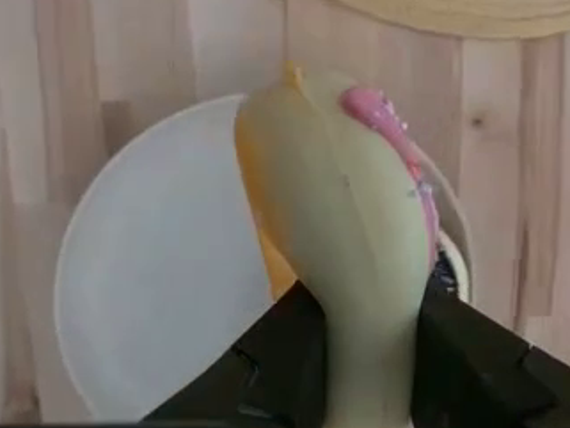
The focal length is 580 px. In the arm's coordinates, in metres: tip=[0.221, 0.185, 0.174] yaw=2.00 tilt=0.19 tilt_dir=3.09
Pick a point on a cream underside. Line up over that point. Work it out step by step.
Cream underside: at (348, 318)
Where the gripper would land: (374, 306)
Offset right in the image ≈ -0.006 m
Offset up in the image ≈ 0.005 m (measured in the arm's xy plane; from this camera angle, the point appears below the landing spot)
Image right, in the arm's axes = (cos(yaw), sin(yaw)) = (cos(2.00), sin(2.00)) = (-0.416, 0.909)
Image up, in the arm's axes = (-sin(yaw), cos(yaw)) = (-0.909, -0.416)
Move = offset right × image right + offset up × image up = -0.006 × (-0.416, 0.909) + 0.005 × (-0.909, -0.416) = (-0.002, -0.008) m
Target = tip + move = (0.221, 0.185) + (-0.002, -0.008) = (0.219, 0.177) m
Length of the move = √((-0.002)² + (-0.008)²) = 0.008 m
Lined up to begin with (within 0.02 m)? 0.008 < 0.02, so yes
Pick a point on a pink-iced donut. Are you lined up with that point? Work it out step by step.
Pink-iced donut: at (340, 210)
Where the gripper would land: (374, 306)
Offset right in the image ≈ -0.008 m
Offset up in the image ≈ 0.021 m
Image right, in the arm's axes = (cos(yaw), sin(yaw)) = (cos(2.00), sin(2.00)) = (-0.416, 0.909)
Image up, in the arm's axes = (-sin(yaw), cos(yaw)) = (-0.909, -0.416)
Move = offset right × image right + offset up × image up = -0.008 × (-0.416, 0.909) + 0.021 × (-0.909, -0.416) = (-0.016, -0.016) m
Target = tip + move = (0.221, 0.185) + (-0.016, -0.016) = (0.205, 0.169) m
Length of the move = √((-0.016)² + (-0.016)²) = 0.023 m
Lined up (within 0.02 m)? 0.023 ≥ 0.02, so no
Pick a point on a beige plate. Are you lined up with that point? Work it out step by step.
Beige plate: at (155, 292)
Where the gripper would land: (374, 306)
Offset right in the image ≈ -0.076 m
Offset up in the image ≈ -0.055 m (measured in the arm's xy plane; from this camera angle, the point appears above the landing spot)
Image right, in the arm's axes = (cos(yaw), sin(yaw)) = (cos(2.00), sin(2.00)) = (-0.416, 0.909)
Image up, in the arm's axes = (-sin(yaw), cos(yaw)) = (-0.909, -0.416)
Move = offset right × image right + offset up × image up = -0.076 × (-0.416, 0.909) + (-0.055) × (-0.909, -0.416) = (0.082, -0.046) m
Target = tip + move = (0.221, 0.185) + (0.082, -0.046) = (0.303, 0.139) m
Length of the move = √(0.082² + (-0.046)²) = 0.094 m
Lined up (within 0.02 m)? 0.094 ≥ 0.02, so no
